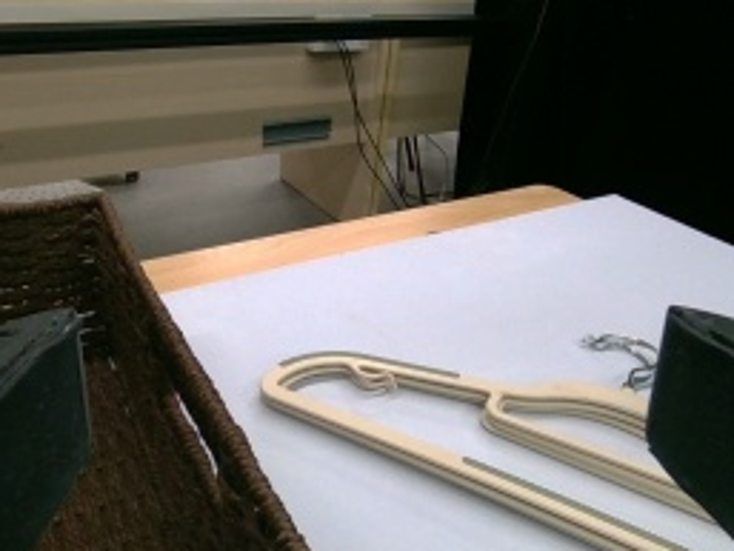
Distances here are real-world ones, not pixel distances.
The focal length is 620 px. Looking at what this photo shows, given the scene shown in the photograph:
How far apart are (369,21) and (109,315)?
3.644 feet

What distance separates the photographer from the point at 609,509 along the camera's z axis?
13.93 inches

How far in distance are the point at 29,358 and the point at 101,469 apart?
0.286m

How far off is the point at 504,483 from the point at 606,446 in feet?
0.288

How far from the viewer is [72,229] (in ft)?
1.192

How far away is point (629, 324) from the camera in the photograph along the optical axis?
0.530 meters

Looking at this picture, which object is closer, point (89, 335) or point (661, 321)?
point (89, 335)

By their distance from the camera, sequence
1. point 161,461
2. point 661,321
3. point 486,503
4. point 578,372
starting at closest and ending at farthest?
point 161,461 → point 486,503 → point 578,372 → point 661,321

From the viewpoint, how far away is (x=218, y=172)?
2.376 metres

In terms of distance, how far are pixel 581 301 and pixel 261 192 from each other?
5.904ft

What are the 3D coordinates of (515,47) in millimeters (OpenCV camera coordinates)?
(351, -548, 1549)

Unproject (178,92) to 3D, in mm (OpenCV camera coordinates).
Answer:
(-458, -442, 1476)

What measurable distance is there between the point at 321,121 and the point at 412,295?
1294 millimetres

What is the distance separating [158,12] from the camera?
4.473 ft

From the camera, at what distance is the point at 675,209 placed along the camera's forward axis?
4.337ft

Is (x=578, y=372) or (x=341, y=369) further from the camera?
(x=578, y=372)

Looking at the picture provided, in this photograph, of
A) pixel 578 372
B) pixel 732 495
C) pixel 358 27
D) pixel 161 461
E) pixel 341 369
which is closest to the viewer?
pixel 732 495

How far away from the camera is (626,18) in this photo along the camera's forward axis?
4.478 ft

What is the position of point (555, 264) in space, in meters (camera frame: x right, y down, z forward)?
(0.178, -0.010, 0.614)

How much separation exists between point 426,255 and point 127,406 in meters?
0.327

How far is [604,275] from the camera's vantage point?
0.600 m

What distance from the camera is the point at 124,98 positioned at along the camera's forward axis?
4.629 feet

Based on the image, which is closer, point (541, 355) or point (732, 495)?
point (732, 495)
